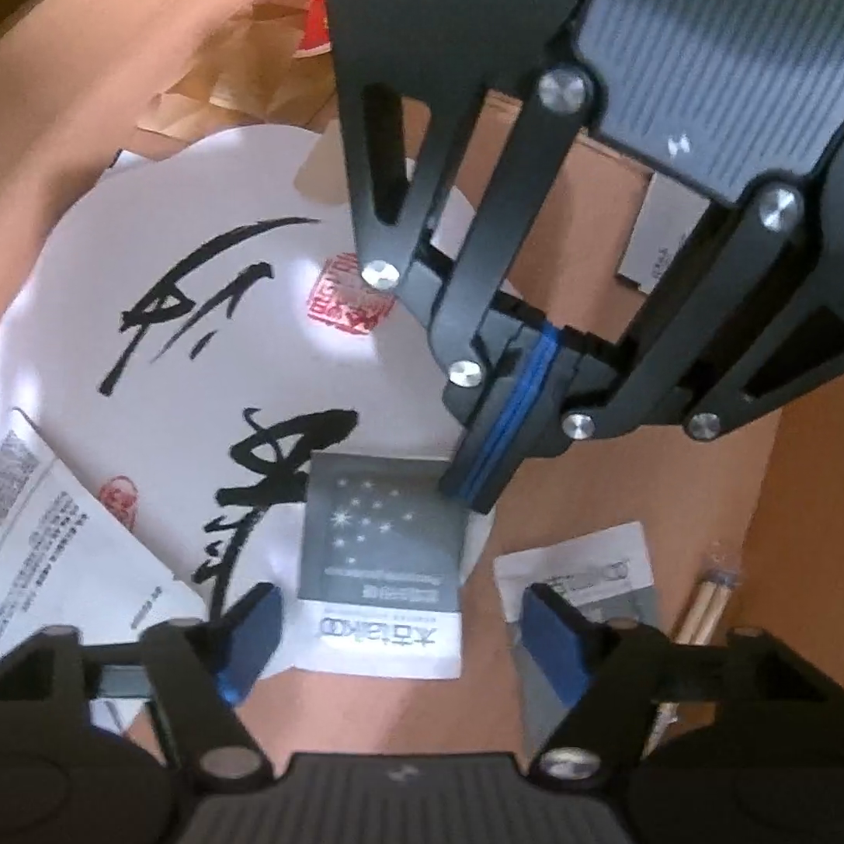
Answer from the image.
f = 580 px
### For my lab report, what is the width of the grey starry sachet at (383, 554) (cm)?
5.1 cm

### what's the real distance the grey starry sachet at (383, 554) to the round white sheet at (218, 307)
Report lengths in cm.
10.7 cm

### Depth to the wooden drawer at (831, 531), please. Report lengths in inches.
5.1 in

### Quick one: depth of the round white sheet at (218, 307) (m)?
0.200 m

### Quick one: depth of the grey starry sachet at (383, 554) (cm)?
18.1 cm

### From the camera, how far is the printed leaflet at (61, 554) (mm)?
178 mm

